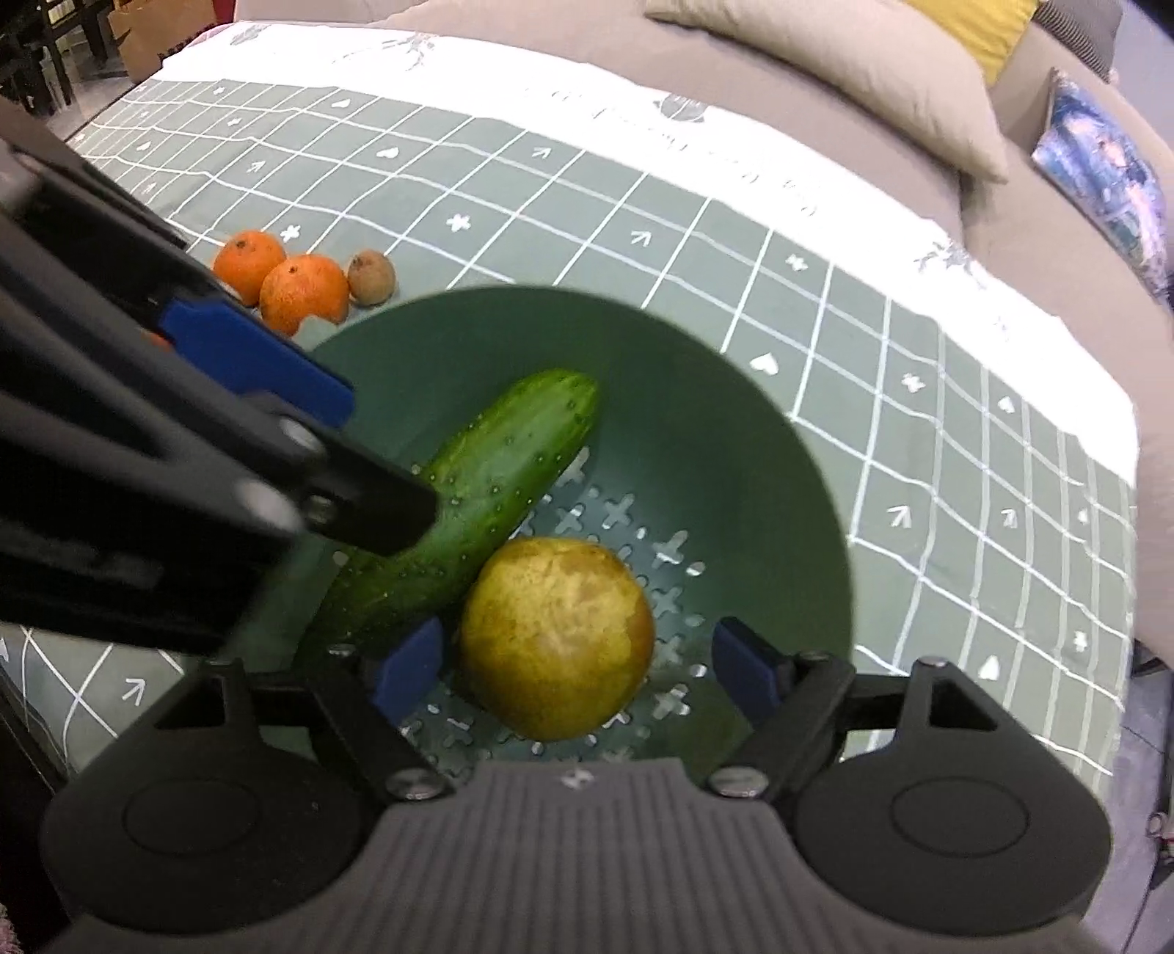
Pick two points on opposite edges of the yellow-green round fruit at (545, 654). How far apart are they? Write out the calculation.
Actual size ≈ 5.7 cm
Endpoints: (505, 724), (607, 549)
Size in pixels = sqrt((607 - 505)^2 + (724 - 549)^2) = 203 px
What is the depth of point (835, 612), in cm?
15.3
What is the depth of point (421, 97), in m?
0.351
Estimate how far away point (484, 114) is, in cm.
34.6
